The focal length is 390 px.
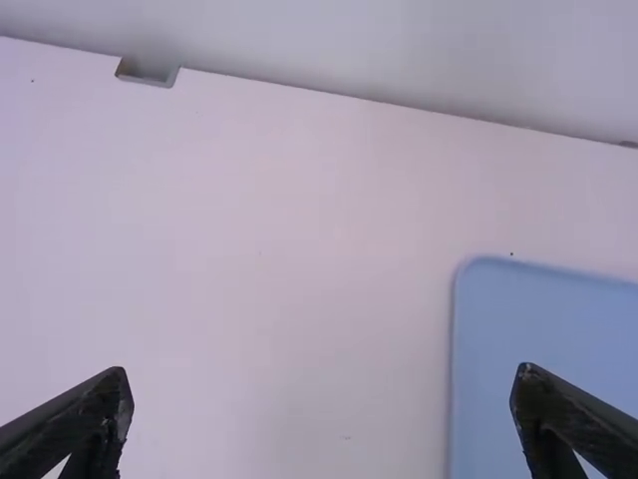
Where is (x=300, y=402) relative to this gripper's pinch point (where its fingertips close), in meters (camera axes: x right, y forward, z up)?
(-0.017, 0.224, -0.095)

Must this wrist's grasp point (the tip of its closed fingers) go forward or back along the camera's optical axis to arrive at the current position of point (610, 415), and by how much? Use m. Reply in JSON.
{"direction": "back", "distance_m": 0.028}

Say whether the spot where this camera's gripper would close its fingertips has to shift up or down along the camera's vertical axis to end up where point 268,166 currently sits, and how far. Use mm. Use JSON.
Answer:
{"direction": "up", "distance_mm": 114}

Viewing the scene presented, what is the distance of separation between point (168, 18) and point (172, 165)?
0.16m

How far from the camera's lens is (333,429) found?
0.31 m

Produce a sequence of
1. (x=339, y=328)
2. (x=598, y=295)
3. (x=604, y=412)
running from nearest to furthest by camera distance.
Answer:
(x=604, y=412), (x=339, y=328), (x=598, y=295)

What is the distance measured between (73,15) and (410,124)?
388mm

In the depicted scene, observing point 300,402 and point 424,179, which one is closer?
point 300,402

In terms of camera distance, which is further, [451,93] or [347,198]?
[451,93]

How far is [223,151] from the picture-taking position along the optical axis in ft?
1.32

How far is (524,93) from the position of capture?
1.418 feet

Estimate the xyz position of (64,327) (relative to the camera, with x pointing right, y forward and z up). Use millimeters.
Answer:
(-213, 323, -70)

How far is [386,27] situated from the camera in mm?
384

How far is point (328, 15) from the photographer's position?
38.1 cm

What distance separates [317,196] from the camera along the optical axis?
393mm

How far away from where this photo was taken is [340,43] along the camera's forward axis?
40.8 cm

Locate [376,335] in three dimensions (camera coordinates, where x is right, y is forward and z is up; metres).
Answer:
(0.049, 0.346, -0.081)

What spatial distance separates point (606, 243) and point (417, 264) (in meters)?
0.21

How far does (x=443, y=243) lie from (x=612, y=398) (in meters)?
0.20

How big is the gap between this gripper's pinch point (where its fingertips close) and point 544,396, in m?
0.05

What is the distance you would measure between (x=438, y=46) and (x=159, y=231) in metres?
0.33

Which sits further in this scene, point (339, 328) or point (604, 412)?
point (339, 328)

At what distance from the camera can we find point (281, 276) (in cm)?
35.8

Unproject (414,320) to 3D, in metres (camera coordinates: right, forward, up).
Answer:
(0.085, 0.354, -0.069)

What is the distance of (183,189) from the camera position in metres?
0.38

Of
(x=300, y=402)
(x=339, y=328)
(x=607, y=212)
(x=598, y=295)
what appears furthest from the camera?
(x=607, y=212)

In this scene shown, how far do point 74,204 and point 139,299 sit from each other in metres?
0.12
